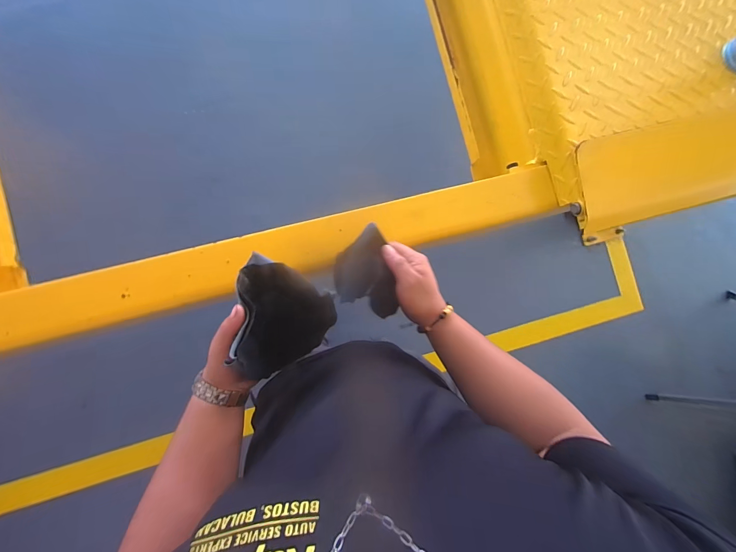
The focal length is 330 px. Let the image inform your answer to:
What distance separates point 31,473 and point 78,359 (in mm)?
532

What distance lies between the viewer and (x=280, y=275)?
40.1 centimetres

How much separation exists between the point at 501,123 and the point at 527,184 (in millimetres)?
151

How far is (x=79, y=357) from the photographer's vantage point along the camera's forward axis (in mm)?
1576

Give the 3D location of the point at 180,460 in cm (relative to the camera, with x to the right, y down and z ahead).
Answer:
(-21.8, 21.3, 38.0)

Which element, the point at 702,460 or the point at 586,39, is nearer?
the point at 586,39

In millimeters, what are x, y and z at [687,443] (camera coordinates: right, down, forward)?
(1463, 766, 1500)

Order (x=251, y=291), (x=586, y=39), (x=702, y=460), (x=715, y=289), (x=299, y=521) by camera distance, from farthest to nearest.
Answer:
1. (x=715, y=289)
2. (x=702, y=460)
3. (x=586, y=39)
4. (x=251, y=291)
5. (x=299, y=521)

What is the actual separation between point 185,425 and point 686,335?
205.1 centimetres

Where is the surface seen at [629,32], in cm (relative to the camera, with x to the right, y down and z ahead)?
(43.6, -40.6, 54.7)

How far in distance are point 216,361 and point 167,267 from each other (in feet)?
0.59

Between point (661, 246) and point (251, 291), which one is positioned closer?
point (251, 291)

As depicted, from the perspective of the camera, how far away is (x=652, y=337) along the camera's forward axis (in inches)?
60.06

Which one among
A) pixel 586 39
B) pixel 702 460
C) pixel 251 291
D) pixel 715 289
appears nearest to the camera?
pixel 251 291

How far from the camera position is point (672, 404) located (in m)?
1.51

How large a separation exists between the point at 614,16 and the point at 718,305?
5.875 ft

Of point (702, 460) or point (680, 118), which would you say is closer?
point (680, 118)

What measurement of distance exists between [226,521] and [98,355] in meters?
1.89

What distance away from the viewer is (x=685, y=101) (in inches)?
21.53

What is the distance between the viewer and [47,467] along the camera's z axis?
1546 millimetres

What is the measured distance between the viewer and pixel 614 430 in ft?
5.14

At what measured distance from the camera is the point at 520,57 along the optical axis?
55.6 cm

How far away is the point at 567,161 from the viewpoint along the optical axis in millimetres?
524
